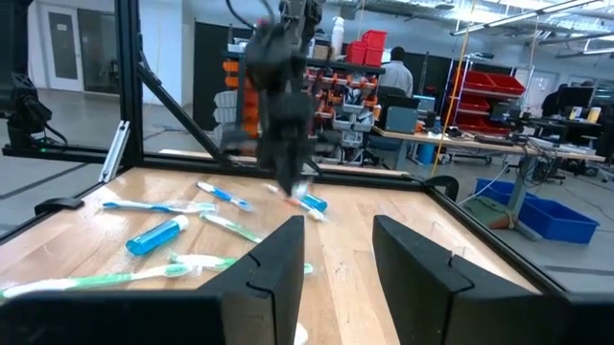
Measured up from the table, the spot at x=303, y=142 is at one hundred fifty-eight millimetres.
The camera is two hundred fifty-two millimetres above the table.
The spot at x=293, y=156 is one hundred thirty-eight millimetres above the table.
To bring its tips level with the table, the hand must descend two hundred three millimetres.
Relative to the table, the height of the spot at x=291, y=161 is one hundred thirty-two millimetres.
